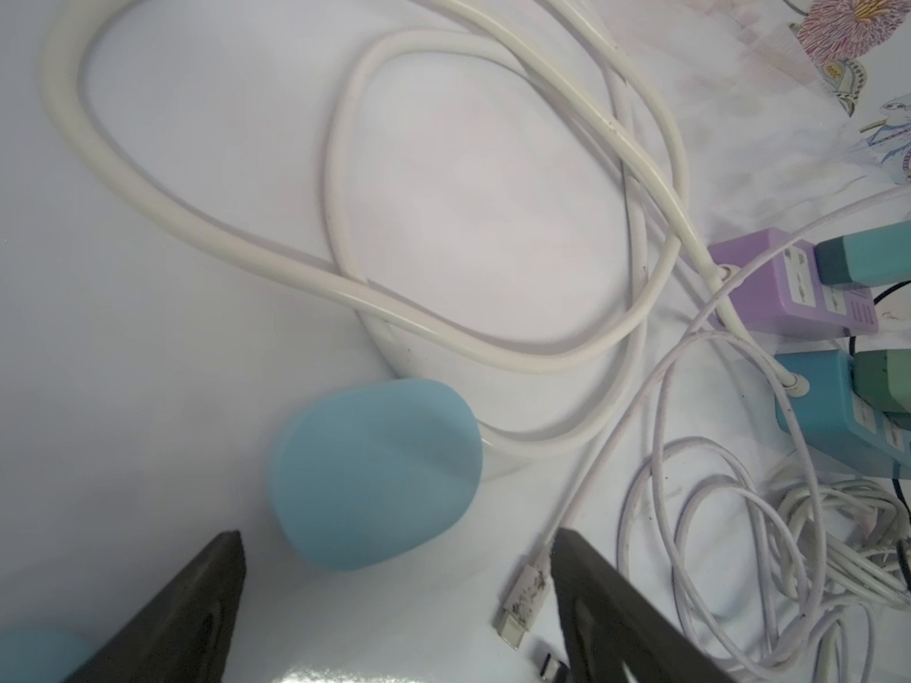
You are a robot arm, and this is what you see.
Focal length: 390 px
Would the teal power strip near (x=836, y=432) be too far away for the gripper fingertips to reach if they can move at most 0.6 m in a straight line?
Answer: no
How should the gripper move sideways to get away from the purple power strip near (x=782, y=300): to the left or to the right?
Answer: left
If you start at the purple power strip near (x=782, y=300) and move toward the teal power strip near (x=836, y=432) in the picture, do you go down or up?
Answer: down
